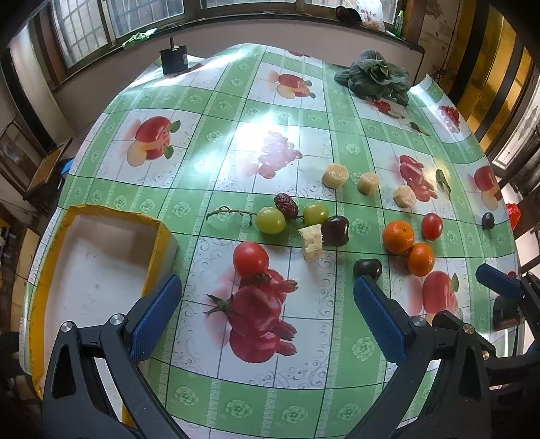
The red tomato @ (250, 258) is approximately three centimetres in width.
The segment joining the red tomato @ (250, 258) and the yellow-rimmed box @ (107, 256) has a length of eighteen centimetres.
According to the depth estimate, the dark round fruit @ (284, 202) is twenty-one centimetres from the camera.
